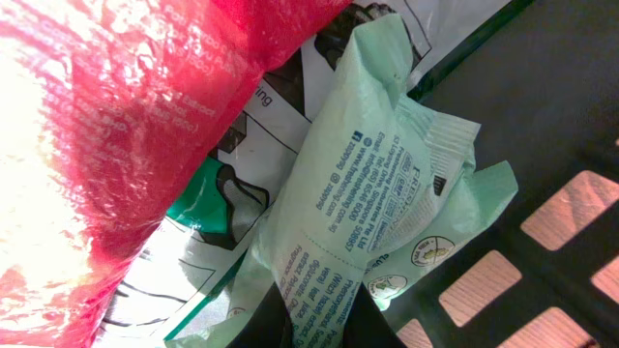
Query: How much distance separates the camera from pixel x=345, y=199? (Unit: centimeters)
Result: 7.0
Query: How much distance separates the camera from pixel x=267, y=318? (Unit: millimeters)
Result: 64
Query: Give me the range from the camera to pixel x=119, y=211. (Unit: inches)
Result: 2.4
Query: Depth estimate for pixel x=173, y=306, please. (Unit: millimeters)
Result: 104
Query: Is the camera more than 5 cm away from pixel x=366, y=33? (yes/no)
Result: yes
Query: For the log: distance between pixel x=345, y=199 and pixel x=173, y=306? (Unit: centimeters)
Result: 7.4
